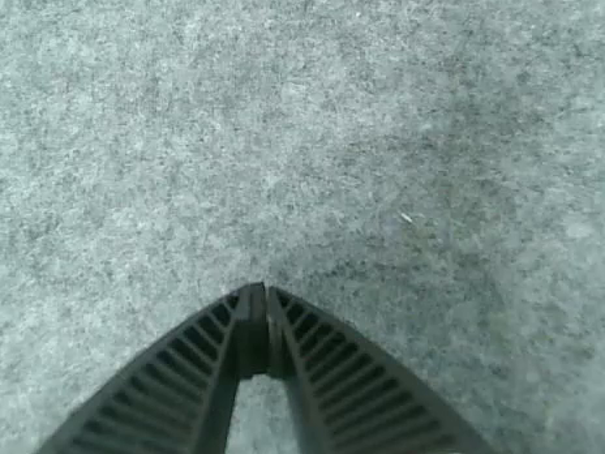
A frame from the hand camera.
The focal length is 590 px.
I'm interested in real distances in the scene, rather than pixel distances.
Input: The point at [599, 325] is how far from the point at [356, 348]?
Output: About 7.9 cm.
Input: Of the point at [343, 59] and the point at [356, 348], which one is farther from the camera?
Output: The point at [343, 59].
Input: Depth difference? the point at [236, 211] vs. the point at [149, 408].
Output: About 7.5 cm.
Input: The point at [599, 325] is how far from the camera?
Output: About 15.2 cm.
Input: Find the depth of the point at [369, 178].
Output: About 16.7 cm.
